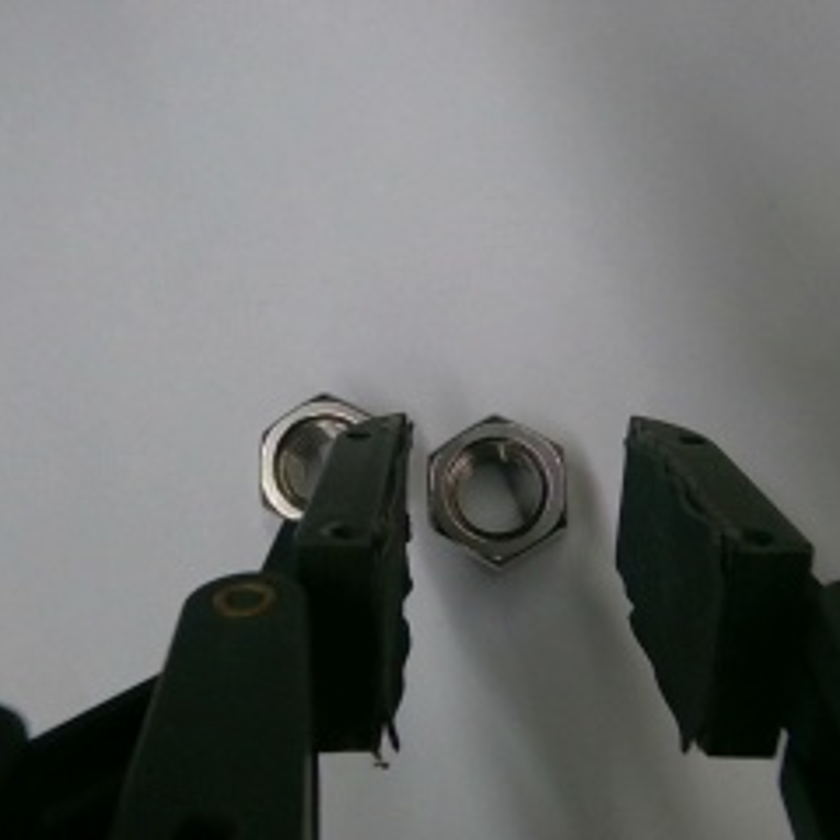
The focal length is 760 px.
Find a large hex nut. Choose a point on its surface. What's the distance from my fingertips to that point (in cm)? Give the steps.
Where the fingertips would meet: at (500, 464), depth ≈ 11.2 cm
Large hex nut: at (498, 446), depth ≈ 11.2 cm
Forward = object depth − fingertip depth = 11.2 − 11.2 = 0.0 cm
Right of the fingertips ≈ 0.0 cm
Down from the fingertips ≈ -0.3 cm
Total distance = √(forward² + right² + down²) = √(0.0² + 0.0² + (-0.3)²) = 0.3 cm
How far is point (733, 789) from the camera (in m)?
0.110
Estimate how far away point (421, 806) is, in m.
0.115
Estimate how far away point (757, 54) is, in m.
0.140
